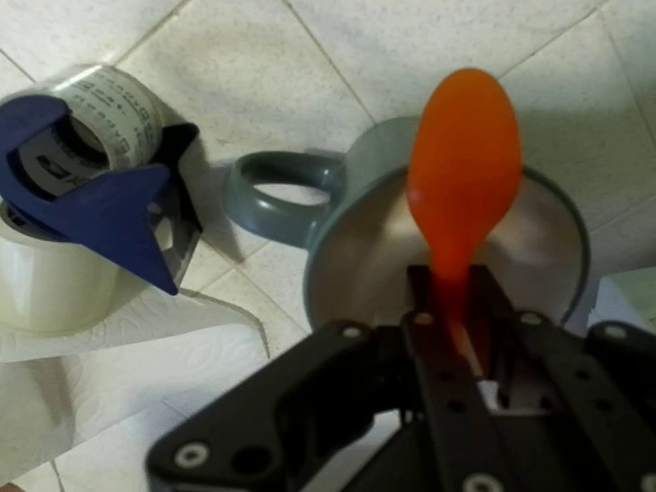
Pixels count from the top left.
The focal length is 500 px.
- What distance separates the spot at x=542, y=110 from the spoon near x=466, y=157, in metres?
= 0.122
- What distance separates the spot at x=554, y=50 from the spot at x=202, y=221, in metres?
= 0.190
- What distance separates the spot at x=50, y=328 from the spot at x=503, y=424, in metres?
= 0.210
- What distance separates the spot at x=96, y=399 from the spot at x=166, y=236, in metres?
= 0.158
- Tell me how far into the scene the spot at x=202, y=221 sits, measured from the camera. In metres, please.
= 0.265
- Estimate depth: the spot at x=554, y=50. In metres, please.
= 0.226
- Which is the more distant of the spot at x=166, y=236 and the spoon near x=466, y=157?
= spot at x=166, y=236
